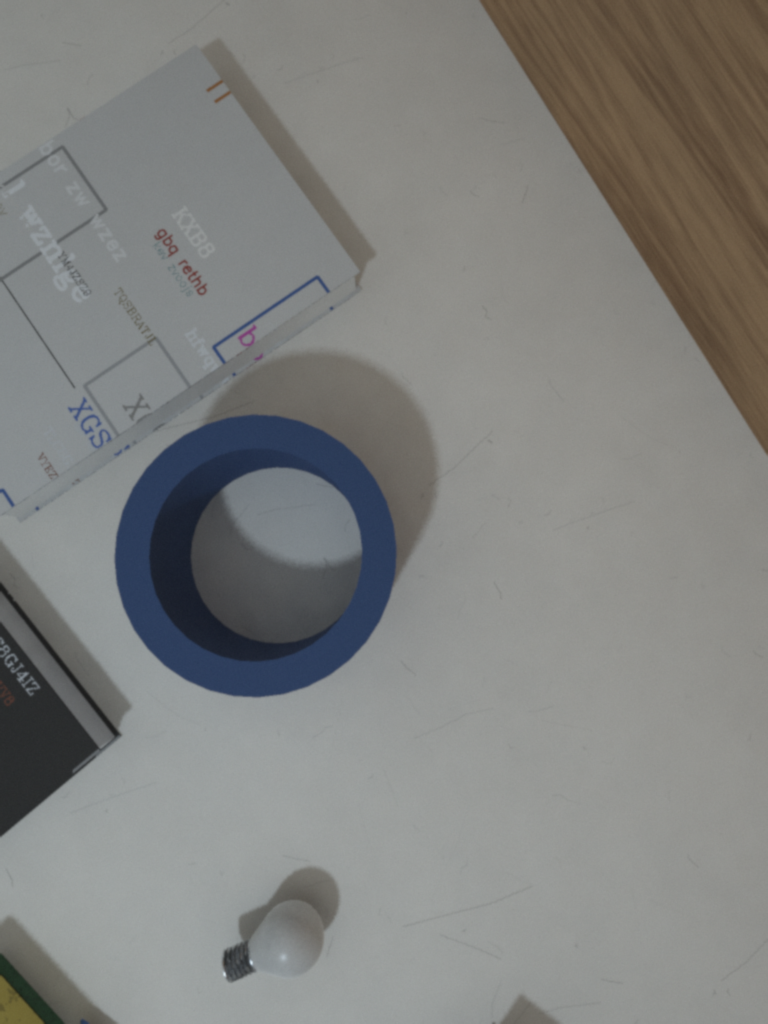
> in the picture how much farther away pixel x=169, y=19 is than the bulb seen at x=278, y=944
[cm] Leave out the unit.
5.4
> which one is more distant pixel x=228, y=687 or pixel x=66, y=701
pixel x=66, y=701
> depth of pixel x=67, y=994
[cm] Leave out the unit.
25.6
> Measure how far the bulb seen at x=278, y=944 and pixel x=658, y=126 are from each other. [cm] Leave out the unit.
33.7
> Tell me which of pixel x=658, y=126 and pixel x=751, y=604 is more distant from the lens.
pixel x=751, y=604
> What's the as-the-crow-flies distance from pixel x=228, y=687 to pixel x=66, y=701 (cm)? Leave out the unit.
8.3
